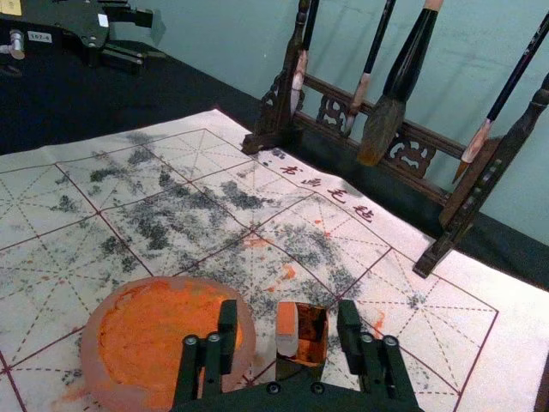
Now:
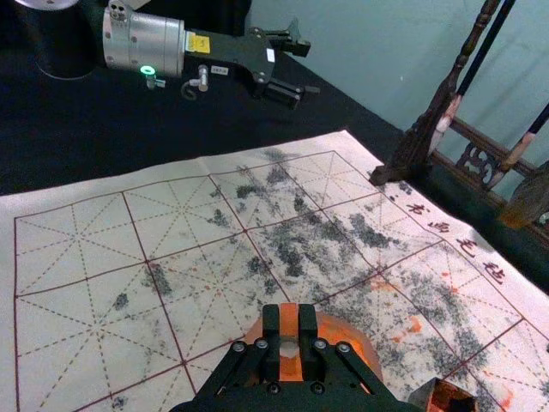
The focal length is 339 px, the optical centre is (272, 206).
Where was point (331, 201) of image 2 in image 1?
[201, 173]
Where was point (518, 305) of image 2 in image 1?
[386, 238]
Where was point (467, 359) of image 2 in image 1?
[342, 293]
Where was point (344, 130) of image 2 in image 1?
[215, 109]
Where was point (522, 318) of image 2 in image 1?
[391, 248]
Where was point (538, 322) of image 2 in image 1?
[404, 248]
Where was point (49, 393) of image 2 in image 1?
out of view
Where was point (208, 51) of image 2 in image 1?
[19, 13]
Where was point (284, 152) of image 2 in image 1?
[149, 134]
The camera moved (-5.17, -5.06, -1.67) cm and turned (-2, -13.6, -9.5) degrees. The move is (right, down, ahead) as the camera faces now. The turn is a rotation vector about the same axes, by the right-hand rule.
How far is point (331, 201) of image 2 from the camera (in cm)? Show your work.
Match in image 1: (201, 173)
Lens distortion: small
Corrected for the turn = (201, 173) rotated by (2, 13.6, 9.5) degrees = (289, 157)
Shift in y = 157 - 201 = -44 px
Pixels from centre = 157 - 206 = -49 px
Depth = (focal length * move down - pixels from centre * move ahead) / shift = (339 * (-5.06) - (-49) * (-1.67)) / (-44) = (-1715.34 - 81.83) / (-44) = -1797.17 / (-44) = 40.8 cm
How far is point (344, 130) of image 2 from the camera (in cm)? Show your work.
Match in image 1: (215, 109)
Lens distortion: small
Corrected for the turn = (215, 109) rotated by (2, 13.6, 9.5) degrees = (313, 95)
Shift in y = 95 - 130 = -35 px
Pixels from centre = 95 - 206 = -111 px
Depth = (focal length * move down - pixels from centre * move ahead) / shift = (339 * (-5.06) - (-111) * (-1.67)) / (-35) = (-1715.34 - 185.37) / (-35) = -1900.71 / (-35) = 54.3 cm
